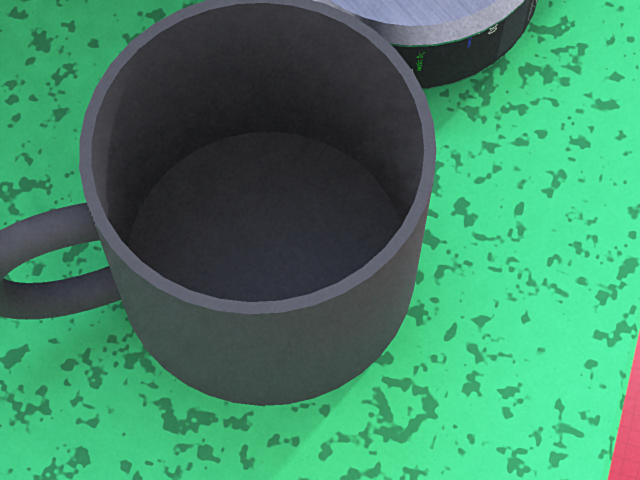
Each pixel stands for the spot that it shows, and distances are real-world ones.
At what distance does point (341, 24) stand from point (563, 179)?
0.334ft

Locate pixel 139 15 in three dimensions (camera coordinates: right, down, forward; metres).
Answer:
(-0.057, -0.071, 0.454)

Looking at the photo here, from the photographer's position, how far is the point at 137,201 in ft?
1.376

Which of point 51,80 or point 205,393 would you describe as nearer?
point 205,393

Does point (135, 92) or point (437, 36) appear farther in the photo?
point (437, 36)

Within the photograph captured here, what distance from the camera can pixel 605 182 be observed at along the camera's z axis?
433mm

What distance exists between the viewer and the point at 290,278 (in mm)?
416

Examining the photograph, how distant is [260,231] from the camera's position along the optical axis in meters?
0.422

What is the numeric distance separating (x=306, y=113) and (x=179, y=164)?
4.2 cm

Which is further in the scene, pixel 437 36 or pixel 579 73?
pixel 579 73

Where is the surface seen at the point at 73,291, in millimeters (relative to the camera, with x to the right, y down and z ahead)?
(-67, 14, 393)

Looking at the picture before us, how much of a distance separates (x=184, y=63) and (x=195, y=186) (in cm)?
5.3

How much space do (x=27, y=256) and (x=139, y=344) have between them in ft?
0.219

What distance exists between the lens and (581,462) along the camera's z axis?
1.311ft

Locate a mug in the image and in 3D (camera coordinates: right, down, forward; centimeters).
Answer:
(246,199), at (-2.2, -1.2, 42.6)

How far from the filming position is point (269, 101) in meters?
0.416

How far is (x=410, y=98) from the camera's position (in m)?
0.360

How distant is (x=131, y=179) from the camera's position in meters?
0.405
